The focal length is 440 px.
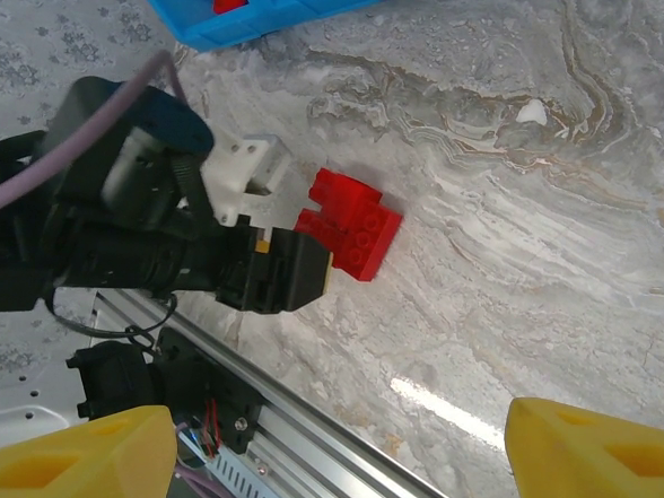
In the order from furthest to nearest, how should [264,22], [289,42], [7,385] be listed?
[289,42] → [264,22] → [7,385]

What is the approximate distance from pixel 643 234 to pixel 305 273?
221 mm

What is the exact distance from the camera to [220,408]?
1.584 ft

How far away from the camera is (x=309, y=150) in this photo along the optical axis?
450 millimetres

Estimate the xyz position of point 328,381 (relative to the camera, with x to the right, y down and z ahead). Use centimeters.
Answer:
(-0.4, 12.4, 41.0)

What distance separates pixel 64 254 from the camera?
0.228 meters

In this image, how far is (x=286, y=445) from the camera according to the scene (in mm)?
436

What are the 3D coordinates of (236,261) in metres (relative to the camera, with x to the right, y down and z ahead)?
(-0.067, 0.009, 0.310)

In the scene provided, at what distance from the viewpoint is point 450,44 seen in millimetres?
364

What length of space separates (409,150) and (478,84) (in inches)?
2.91

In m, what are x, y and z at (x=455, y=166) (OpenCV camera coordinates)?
(0.098, -0.065, 0.351)

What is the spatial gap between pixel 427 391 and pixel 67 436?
0.308 meters

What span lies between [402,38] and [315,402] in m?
0.343

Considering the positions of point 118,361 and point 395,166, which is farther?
point 118,361

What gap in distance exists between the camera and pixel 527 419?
83 mm

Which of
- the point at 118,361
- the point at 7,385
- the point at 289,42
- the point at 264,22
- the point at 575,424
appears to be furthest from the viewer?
the point at 289,42

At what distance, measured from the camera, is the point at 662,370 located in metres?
0.256

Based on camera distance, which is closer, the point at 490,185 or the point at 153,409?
the point at 153,409

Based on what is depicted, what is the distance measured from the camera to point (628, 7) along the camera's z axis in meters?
0.286

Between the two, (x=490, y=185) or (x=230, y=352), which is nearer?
(x=490, y=185)

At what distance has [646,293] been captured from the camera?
0.265 meters

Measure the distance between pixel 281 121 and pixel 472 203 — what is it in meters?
0.239

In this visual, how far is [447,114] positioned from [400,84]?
0.192 feet
